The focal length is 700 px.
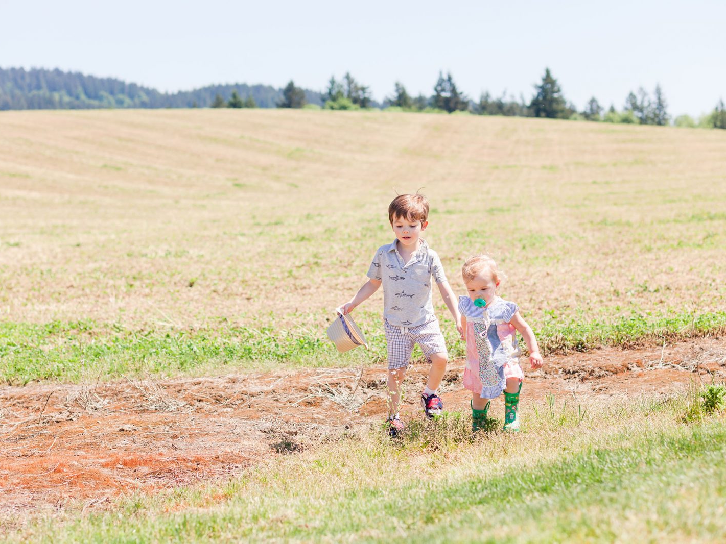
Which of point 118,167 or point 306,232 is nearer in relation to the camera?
point 306,232

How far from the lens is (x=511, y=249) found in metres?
17.4

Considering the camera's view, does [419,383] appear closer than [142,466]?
No

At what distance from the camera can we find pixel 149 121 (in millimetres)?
59075

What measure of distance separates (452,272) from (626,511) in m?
11.7

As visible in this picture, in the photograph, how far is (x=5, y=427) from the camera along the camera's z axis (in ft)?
20.8

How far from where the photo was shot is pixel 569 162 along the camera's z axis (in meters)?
46.4

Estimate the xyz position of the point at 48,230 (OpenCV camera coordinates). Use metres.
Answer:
(-10.86, -1.44, 23.84)

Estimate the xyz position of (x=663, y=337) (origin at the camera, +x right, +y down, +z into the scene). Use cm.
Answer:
(347, 76, 808)

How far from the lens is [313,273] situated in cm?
1493

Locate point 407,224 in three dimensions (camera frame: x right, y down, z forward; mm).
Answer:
(359, -386, 5627)

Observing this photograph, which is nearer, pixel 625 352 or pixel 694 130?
pixel 625 352

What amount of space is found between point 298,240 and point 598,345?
519 inches

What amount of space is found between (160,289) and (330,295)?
3.48 metres

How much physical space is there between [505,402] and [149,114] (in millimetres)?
65065

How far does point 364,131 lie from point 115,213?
3774 cm

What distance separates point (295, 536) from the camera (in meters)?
3.62

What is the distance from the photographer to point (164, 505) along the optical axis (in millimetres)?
4396

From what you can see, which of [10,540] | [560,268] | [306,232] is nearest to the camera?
[10,540]

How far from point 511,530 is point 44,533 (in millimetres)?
2679

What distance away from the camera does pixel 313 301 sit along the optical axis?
1189 cm

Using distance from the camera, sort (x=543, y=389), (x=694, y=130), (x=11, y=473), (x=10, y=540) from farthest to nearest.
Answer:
1. (x=694, y=130)
2. (x=543, y=389)
3. (x=11, y=473)
4. (x=10, y=540)

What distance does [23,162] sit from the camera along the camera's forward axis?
1582 inches
